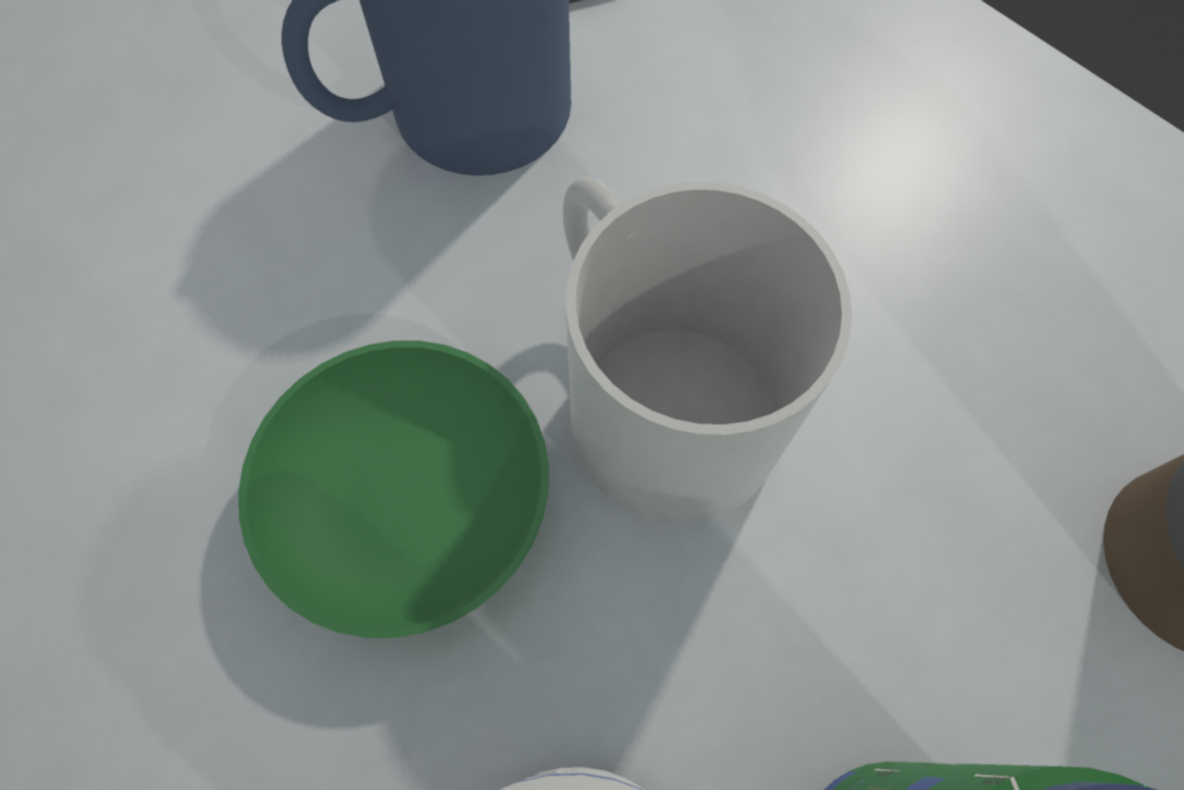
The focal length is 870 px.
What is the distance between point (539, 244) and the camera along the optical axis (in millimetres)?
389

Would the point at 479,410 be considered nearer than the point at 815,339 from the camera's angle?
No

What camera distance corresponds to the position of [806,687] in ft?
1.042

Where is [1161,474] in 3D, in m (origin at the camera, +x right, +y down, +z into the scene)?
(0.210, 0.029, 0.319)

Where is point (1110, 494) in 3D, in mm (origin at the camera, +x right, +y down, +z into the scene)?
(207, 40, 346)

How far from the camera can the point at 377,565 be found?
33.0 cm

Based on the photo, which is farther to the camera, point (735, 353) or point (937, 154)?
point (937, 154)

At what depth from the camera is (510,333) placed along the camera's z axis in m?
0.372

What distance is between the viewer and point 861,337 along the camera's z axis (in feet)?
1.222

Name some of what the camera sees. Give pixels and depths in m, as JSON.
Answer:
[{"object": "mug", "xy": [454, 77], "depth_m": 0.345}]

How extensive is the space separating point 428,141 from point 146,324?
5.73 inches

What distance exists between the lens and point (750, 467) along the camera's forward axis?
285 mm

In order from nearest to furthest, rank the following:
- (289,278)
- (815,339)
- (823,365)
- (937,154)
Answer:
1. (823,365)
2. (815,339)
3. (289,278)
4. (937,154)

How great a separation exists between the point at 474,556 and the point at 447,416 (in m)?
0.058

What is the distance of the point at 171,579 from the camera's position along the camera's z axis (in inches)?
13.05

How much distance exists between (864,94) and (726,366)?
0.545 feet

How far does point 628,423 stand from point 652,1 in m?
0.282

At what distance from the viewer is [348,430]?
1.141ft
